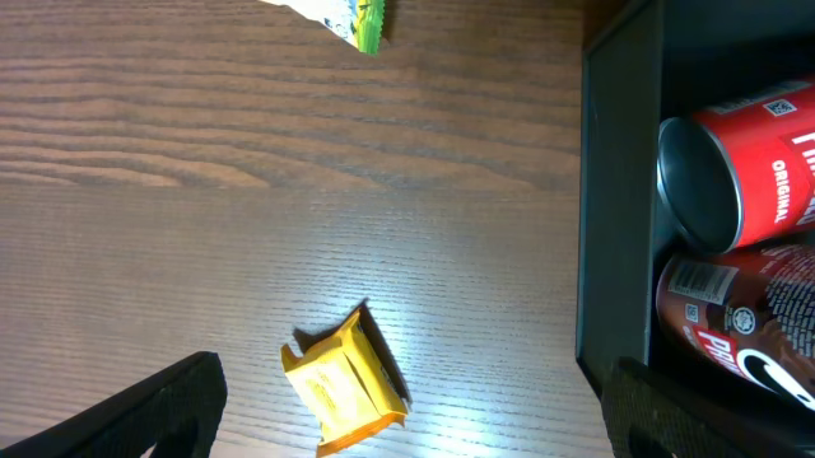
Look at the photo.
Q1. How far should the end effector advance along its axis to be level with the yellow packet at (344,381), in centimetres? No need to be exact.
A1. ~11 centimetres

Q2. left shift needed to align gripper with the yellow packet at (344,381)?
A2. Yep

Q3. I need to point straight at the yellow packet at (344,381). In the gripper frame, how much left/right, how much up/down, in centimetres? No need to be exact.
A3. Left 4 centimetres, down 11 centimetres

